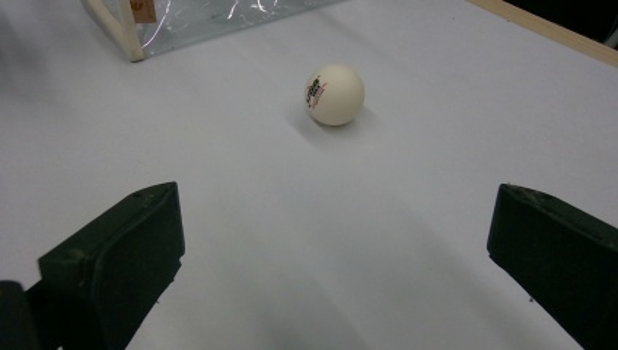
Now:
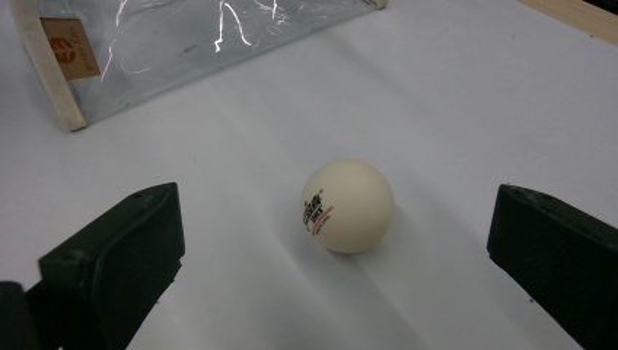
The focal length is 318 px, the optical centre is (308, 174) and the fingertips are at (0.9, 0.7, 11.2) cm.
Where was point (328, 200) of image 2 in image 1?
[323, 80]
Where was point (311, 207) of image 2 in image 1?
[312, 87]
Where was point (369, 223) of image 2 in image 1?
[348, 103]
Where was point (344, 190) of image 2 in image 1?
[334, 78]
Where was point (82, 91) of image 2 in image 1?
[143, 32]
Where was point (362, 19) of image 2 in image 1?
[344, 4]
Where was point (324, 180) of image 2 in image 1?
[321, 71]
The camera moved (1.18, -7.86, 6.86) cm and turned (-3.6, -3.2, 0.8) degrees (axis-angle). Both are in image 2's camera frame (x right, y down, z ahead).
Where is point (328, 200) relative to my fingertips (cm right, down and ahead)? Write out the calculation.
In image 1: (323, 80)
Lens distortion: small
With the camera's turn undone = (323, 80) rotated by (3.6, 3.2, -0.8) degrees = (340, 57)
Shift in y = 57 - 200 = -143 px
Pixels from centre = 57 - 174 = -117 px
Depth = (focal length · move down - pixels from centre · move ahead) / shift = (318 · (-7.86) - (-117) · 6.86) / (-143) = (-2499.48 - (-802.62)) / (-143) = -1696.86 / (-143) = 11.9 cm
Right of the camera = (x - centre x) · depth / focal length = (328 - 308) · 11.9 / 318 = 0.7 cm
Down from the camera = (y - centre y) · depth / focal length = (200 - 174) · 11.9 / 318 = 1.0 cm
Offset = (right, down, depth) - fingertips = (0.7, 1.0, 11.9) - (0.9, 0.7, 11.2) = (-0.2, 0.3, 0.7) cm
Between the fingers? maybe
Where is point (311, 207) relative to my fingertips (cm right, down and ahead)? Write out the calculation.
In image 1: (312, 87)
Lens distortion: small
With the camera's turn undone = (312, 87) rotated by (3.6, 3.2, -0.8) degrees = (329, 65)
Shift in y = 65 - 207 = -142 px
Pixels from centre = 65 - 174 = -109 px
Depth = (focal length · move down - pixels from centre · move ahead) / shift = (318 · (-7.86) - (-109) · 6.86) / (-142) = (-2499.48 - (-747.74)) / (-142) = -1751.74 / (-142) = 12.3 cm
Right of the camera = (x - centre x) · depth / focal length = (311 - 308) · 12.3 / 318 = 0.1 cm
Down from the camera = (y - centre y) · depth / focal length = (207 - 174) · 12.3 / 318 = 1.3 cm
Offset = (right, down, depth) - fingertips = (0.1, 1.3, 12.3) - (0.9, 0.7, 11.2) = (-0.8, 0.6, 1.1) cm
Between the fingers? maybe
